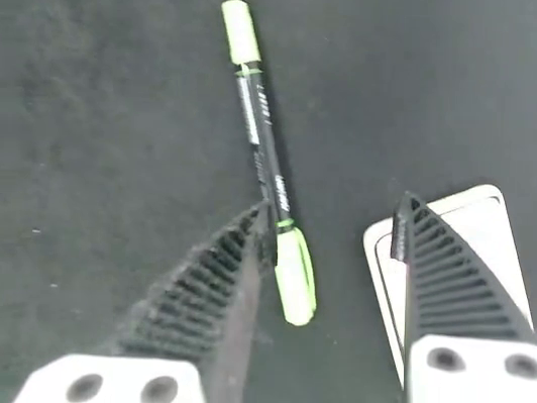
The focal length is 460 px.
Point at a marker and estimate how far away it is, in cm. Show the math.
Position in the image: (295, 276)
Opposite edges: (238, 0), (304, 323)
Apparent size = √((304 − 238)² + (323 − 0)²) = 330 px
Physical size ≈ 14.2 cm
Depth = focal length × physical size ÷ apparent size = 460 × 14.2 ÷ 330 = 19.8 cm
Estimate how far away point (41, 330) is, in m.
0.179
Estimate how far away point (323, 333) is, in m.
0.211
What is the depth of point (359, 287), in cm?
21.6
